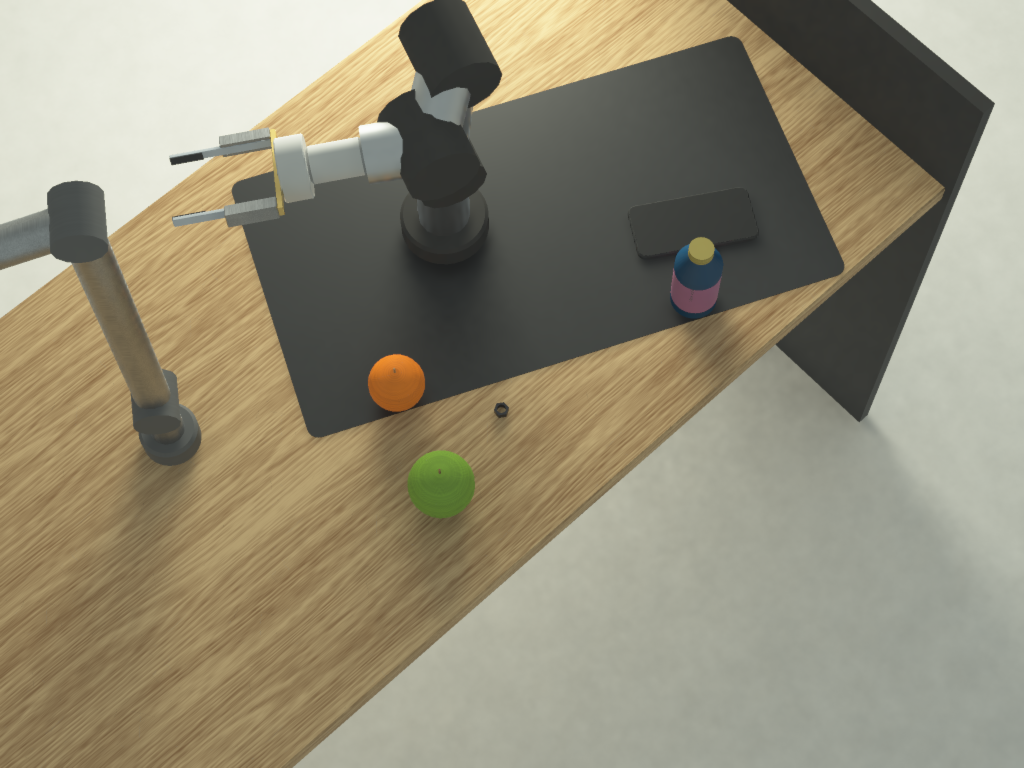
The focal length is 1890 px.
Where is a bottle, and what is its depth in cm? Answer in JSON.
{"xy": [696, 279], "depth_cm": 223.3}
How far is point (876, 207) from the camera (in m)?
2.380
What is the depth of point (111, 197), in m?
3.259
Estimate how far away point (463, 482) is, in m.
2.169
